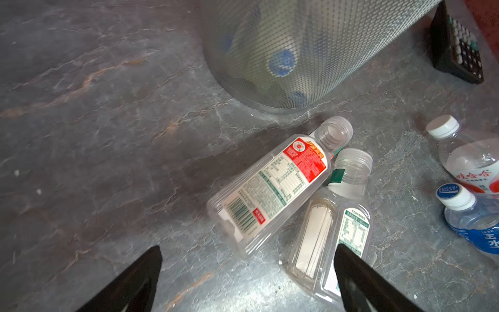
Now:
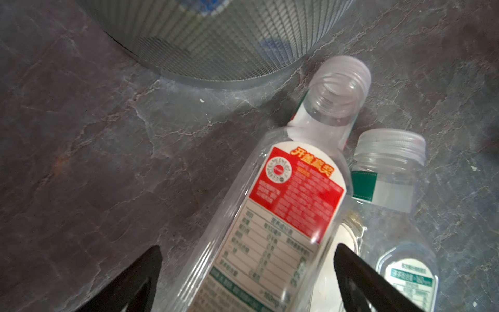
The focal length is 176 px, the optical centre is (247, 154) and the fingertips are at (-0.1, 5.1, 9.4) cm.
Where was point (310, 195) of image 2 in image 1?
[310, 161]
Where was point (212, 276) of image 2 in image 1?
[259, 174]
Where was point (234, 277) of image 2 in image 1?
[269, 177]
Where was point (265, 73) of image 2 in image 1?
[288, 109]
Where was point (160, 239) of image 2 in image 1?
[213, 185]
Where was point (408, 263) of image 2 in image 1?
[355, 211]
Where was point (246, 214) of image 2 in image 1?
[280, 157]
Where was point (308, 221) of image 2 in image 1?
[307, 171]
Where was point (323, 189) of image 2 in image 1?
[317, 162]
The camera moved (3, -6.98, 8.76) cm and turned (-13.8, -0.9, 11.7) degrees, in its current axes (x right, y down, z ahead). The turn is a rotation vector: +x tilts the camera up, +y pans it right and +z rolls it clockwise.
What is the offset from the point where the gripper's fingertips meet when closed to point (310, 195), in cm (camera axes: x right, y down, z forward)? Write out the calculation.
Same point in image 1: (310, 161)
Lens distortion: small
Without the rotation = (310, 161) rotated by (13.8, 0.9, -11.7) degrees = (311, 104)
Shift in y = 104 - 195 = -91 px
Pixels from centre = 104 - 154 = -50 px
Depth = (focal length · move down - pixels from centre · move ahead) / shift = (176 · (-6.98) - (-50) · 8.76) / (-91) = (-1228.48 - (-438)) / (-91) = -790.48 / (-91) = 8.7 cm
Right of the camera = (x - centre x) · depth / focal length = (310 - 247) · 8.7 / 176 = 3.1 cm
Down from the camera = (y - centre y) · depth / focal length = (195 - 154) · 8.7 / 176 = 2.0 cm
Offset = (right, down, depth) - fingertips = (3.1, 2.0, 8.7) - (-0.1, 5.1, 9.4) = (3.2, -3.1, -0.7) cm
Would the fingertips close on that exact spot? no
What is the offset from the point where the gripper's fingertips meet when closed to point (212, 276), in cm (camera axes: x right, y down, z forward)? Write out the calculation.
Same point in image 1: (259, 174)
Lens distortion: small
Without the rotation = (259, 174) rotated by (13.8, 0.9, -11.7) degrees = (261, 129)
Shift in y = 129 - 276 = -147 px
Pixels from centre = 129 - 154 = -25 px
Depth = (focal length · move down - pixels from centre · move ahead) / shift = (176 · (-6.98) - (-25) · 8.76) / (-147) = (-1228.48 - (-219)) / (-147) = -1009.48 / (-147) = 6.9 cm
Right of the camera ≈ -1.4 cm
Down from the camera ≈ 4.5 cm
Offset = (right, down, depth) - fingertips = (-1.4, 4.5, 6.9) - (-0.1, 5.1, 9.4) = (-1.3, -0.6, -2.5) cm
Would the fingertips close on that exact spot? maybe
